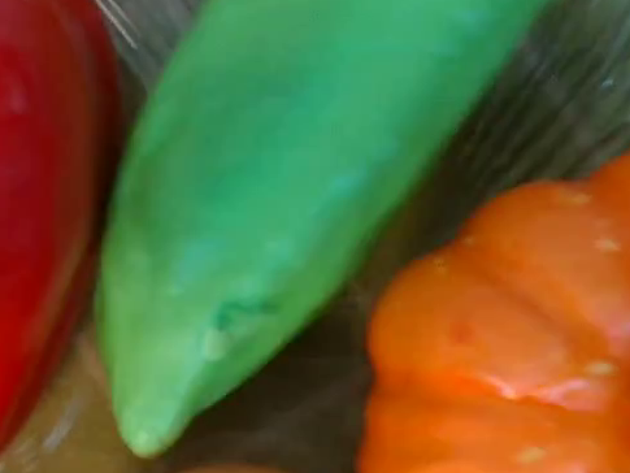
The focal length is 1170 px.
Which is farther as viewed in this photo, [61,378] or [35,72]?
[61,378]

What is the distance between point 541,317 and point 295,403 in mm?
60

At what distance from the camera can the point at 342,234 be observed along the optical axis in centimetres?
18.4

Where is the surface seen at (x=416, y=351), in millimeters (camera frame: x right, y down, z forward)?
(16, 18, 182)

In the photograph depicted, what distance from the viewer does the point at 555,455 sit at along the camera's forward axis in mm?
172

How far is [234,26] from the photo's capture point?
19.0cm

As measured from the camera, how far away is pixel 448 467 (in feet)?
0.577

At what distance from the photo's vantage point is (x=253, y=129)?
7.12 inches

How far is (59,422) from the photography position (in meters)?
0.219

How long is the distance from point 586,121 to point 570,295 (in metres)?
0.059

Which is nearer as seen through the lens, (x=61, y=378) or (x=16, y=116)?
(x=16, y=116)

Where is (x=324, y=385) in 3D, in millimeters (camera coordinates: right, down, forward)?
(2, 28, 221)

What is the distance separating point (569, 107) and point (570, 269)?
56 mm

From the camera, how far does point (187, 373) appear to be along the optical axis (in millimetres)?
179

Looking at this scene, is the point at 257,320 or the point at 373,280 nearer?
the point at 257,320

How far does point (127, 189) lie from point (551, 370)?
71mm

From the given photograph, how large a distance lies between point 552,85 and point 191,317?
91 millimetres

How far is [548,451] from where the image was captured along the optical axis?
0.172 m

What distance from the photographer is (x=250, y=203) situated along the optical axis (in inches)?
7.01

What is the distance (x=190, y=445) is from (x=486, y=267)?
2.77 inches

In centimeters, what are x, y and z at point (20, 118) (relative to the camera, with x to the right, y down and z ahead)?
(-4.2, -1.7, 16.4)
